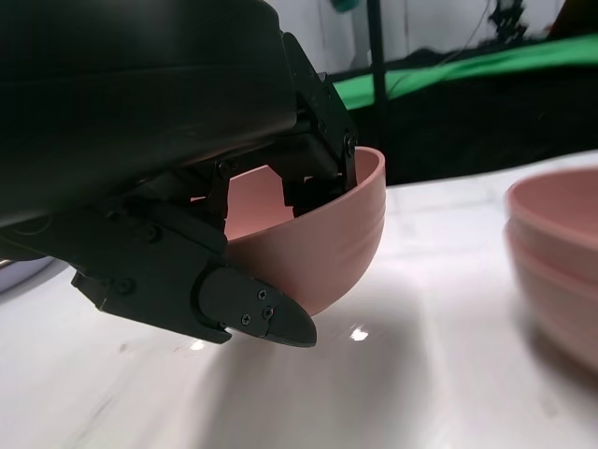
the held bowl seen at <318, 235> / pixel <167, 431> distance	12.1 centimetres
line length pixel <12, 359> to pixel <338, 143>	26.3 centimetres
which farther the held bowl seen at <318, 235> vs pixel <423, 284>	pixel <423, 284>
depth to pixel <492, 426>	14.8 centimetres
